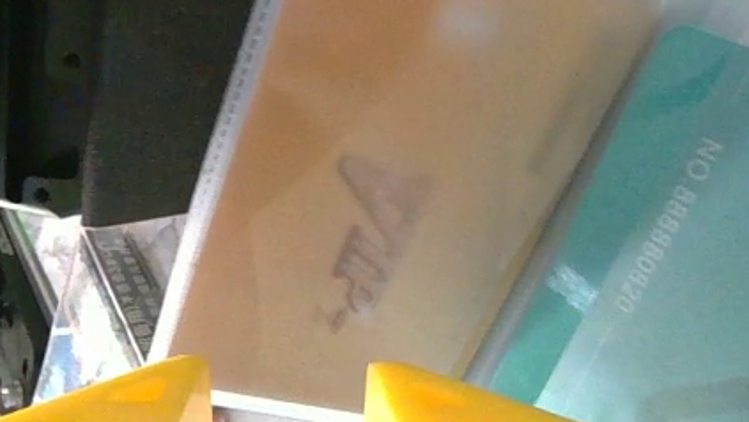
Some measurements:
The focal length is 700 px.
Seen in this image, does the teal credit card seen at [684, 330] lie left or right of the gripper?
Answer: right
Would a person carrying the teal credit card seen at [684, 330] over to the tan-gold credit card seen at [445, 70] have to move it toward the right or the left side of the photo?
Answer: left
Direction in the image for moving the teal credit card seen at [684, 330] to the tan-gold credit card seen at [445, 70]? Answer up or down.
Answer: up
